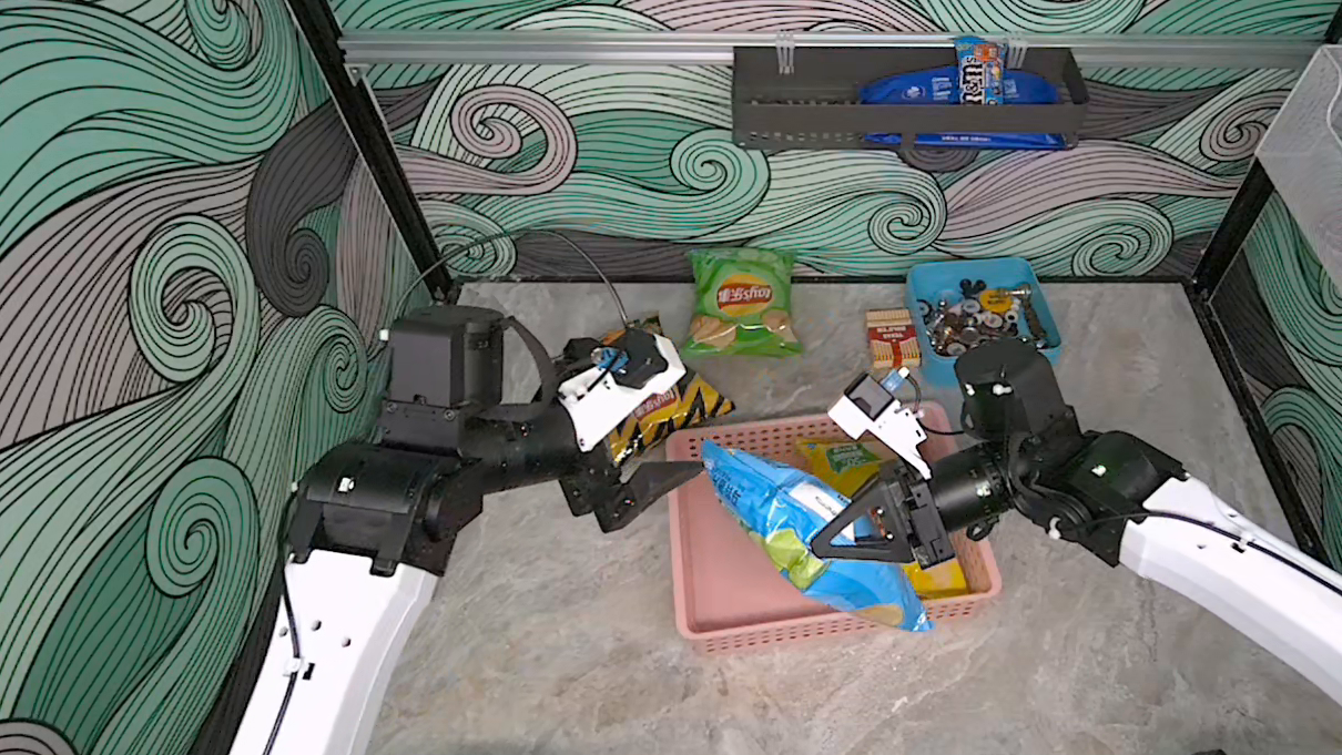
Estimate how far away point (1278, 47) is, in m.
0.973
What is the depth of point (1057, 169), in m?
1.130
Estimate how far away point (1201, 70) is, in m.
1.017
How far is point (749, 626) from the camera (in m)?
0.817
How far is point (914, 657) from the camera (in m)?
0.872
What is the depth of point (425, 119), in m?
1.068
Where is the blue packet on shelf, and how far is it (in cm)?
(921, 85), 94.7 cm
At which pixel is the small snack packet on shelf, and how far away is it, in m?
(980, 58), 0.925 m
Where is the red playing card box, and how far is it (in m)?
(894, 344), 1.135 m
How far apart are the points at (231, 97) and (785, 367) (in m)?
0.703
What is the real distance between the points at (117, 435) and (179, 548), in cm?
13.2
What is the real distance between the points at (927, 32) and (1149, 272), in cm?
56.6
